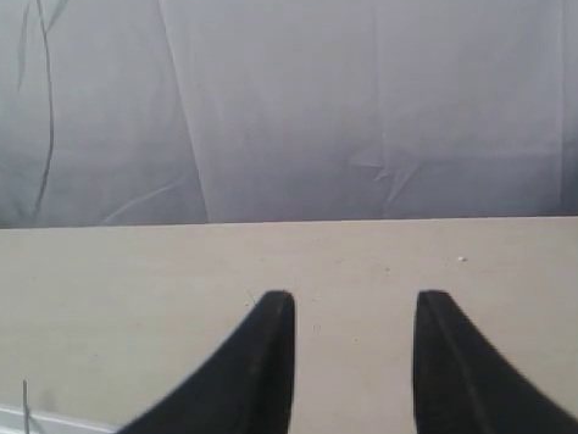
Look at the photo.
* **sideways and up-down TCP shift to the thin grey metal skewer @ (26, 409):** Left: 241 mm, down: 245 mm.
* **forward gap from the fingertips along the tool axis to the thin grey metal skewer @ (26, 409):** 258 mm.
